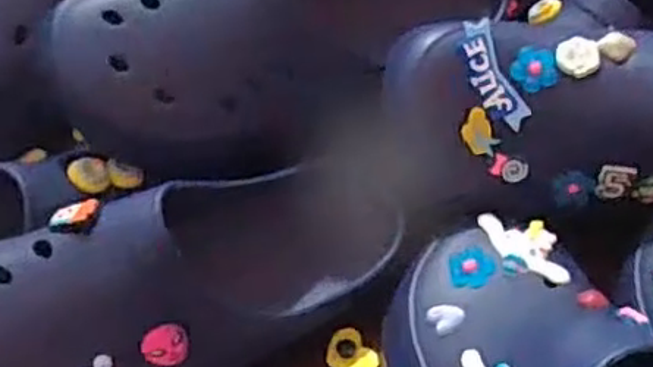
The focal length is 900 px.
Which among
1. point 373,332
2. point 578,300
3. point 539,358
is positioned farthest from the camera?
point 373,332

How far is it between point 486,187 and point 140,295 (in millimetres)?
204

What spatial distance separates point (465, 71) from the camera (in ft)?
1.620

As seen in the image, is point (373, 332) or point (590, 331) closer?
point (590, 331)

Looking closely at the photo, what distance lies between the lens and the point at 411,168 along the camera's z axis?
515mm

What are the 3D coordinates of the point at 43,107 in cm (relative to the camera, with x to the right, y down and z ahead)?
(-18.4, -4.9, 58.4)

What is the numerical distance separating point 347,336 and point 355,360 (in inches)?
0.66

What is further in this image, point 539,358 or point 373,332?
point 373,332

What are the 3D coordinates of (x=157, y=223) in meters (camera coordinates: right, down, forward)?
(-0.080, 0.019, 0.428)

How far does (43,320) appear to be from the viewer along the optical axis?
1.409ft

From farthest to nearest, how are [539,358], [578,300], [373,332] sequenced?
[373,332] → [578,300] → [539,358]

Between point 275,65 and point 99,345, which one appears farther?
point 275,65

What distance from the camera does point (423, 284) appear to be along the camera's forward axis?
491mm

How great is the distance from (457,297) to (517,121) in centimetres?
10.5

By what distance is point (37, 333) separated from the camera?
430mm

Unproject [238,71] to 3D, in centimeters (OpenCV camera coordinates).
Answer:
(-5.1, -6.5, 52.5)

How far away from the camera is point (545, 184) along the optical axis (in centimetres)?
51.6

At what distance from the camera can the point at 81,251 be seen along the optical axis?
433mm

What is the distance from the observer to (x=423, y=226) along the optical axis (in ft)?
1.715

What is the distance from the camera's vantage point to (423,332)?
0.472 meters

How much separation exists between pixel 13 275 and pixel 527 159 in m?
0.282

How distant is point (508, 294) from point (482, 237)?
0.047m

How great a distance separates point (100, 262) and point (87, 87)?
0.389 ft
